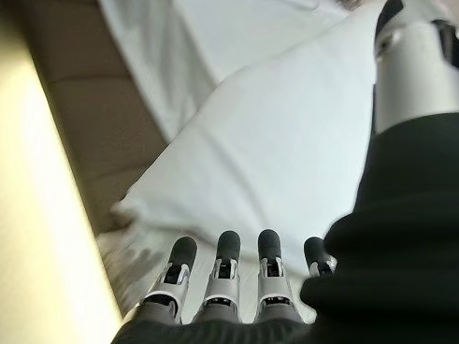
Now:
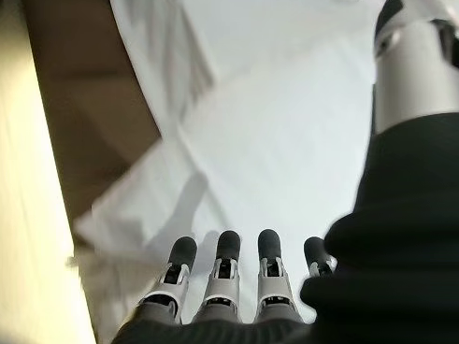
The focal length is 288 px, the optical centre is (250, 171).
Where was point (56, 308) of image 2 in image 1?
[72, 294]
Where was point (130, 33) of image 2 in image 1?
[123, 37]
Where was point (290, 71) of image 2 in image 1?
[281, 73]
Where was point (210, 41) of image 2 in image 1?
[208, 47]
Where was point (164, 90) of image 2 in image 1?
[162, 89]
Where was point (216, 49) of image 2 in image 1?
[213, 53]
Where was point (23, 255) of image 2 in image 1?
[34, 248]
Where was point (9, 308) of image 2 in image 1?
[27, 297]
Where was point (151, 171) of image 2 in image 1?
[180, 156]
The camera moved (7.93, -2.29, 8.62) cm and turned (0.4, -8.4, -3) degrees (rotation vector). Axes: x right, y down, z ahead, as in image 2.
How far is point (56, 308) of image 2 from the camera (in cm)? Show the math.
Same point in image 1: (72, 294)
Lens distortion: small
Corrected for the turn = (72, 294) rotated by (-0.4, 8.4, 3) degrees = (120, 279)
Parallax in x = 120 - 56 = 64 px
Pixels from centre = 120 - 250 = -130 px
Depth = (focal length * move right - pixels from centre * move ahead) / parallax = (288 * 7.93 - (-130) * 8.62) / 64 = (2283.84 - (-1120.6)) / 64 = 3404.44 / 64 = 53.2 cm
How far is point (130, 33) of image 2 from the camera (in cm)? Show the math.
Same point in image 1: (123, 37)
Lens distortion: small
Corrected for the turn = (123, 37) rotated by (-0.4, 8.4, 3) degrees = (178, 41)
Parallax in x = 178 - 130 = 48 px
Pixels from centre = 178 - 250 = -72 px
Depth = (focal length * move right - pixels from centre * move ahead) / parallax = (288 * 7.93 - (-72) * 8.62) / 48 = (2283.84 - (-620.64)) / 48 = 2904.48 / 48 = 60.5 cm
